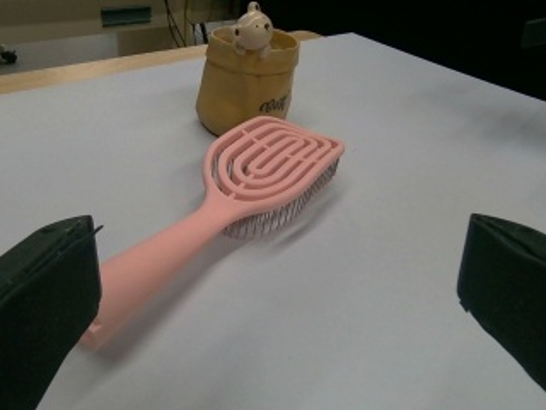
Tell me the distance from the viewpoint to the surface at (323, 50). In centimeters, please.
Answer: Around 58.0 centimeters.
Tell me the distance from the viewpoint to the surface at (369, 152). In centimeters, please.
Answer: Around 34.7 centimeters.
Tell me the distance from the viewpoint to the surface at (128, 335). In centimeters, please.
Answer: Around 16.7 centimeters.
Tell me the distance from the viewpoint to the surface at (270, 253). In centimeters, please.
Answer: Around 22.5 centimeters.
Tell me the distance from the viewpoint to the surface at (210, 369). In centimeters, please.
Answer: Around 16.3 centimeters.
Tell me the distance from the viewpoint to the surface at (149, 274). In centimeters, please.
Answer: Around 16.2 centimeters.
